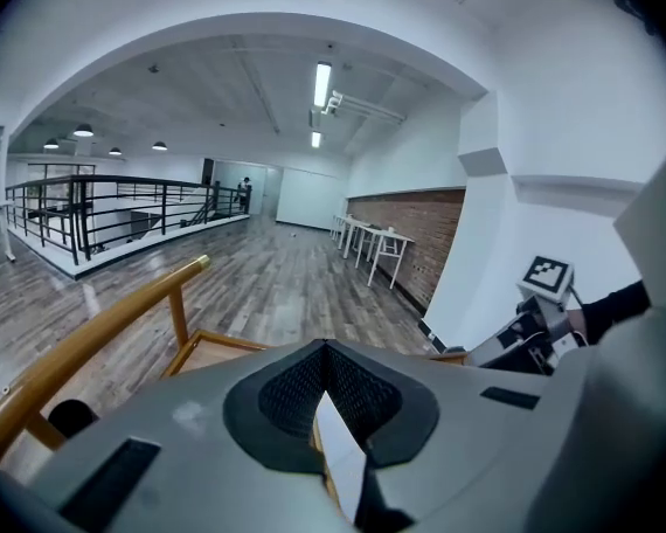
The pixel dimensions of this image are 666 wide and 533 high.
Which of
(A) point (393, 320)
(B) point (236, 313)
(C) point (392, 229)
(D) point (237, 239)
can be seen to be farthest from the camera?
(D) point (237, 239)

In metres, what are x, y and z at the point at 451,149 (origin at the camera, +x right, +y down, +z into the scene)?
(1.292, -1.233, 1.485)

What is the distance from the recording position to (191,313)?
111.3 centimetres

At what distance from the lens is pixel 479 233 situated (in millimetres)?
1138

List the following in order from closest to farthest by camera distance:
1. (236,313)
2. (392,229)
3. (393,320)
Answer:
(236,313), (393,320), (392,229)

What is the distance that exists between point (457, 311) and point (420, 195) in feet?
5.477

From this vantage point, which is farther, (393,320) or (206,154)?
(206,154)

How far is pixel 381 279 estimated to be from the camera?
9.215ft

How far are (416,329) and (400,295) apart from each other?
0.775 meters

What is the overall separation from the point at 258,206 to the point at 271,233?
1.532m

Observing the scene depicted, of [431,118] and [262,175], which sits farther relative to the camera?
[262,175]

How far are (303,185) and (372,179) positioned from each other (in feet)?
8.039

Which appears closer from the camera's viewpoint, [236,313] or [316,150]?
[236,313]

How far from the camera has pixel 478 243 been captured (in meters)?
1.147

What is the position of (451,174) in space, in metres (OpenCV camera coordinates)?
(1.236, -0.923, 1.515)

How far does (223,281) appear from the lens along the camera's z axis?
1.685 m

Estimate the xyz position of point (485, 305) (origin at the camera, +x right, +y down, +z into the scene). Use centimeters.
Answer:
(118.2, 31.8, 114.2)

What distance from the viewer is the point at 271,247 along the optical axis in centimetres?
325.9

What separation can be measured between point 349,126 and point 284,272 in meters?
4.100

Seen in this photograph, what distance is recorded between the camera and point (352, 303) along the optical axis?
190.6 centimetres

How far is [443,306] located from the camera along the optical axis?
4.718ft

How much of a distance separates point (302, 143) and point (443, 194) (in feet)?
15.982

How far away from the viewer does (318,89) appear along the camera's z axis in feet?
6.724
